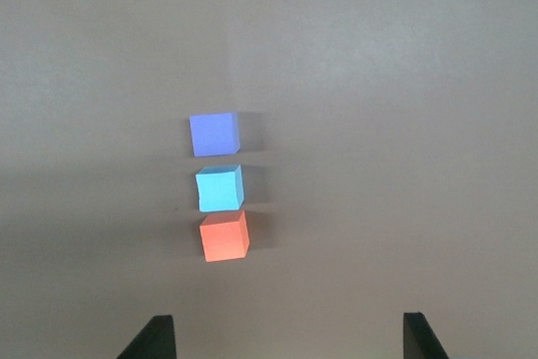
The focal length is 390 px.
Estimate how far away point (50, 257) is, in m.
0.666
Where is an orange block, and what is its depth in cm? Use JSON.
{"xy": [224, 230], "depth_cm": 60.6}
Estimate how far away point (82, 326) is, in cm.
69.8
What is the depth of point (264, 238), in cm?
67.3
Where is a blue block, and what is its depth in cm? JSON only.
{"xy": [215, 131], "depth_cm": 57.1}
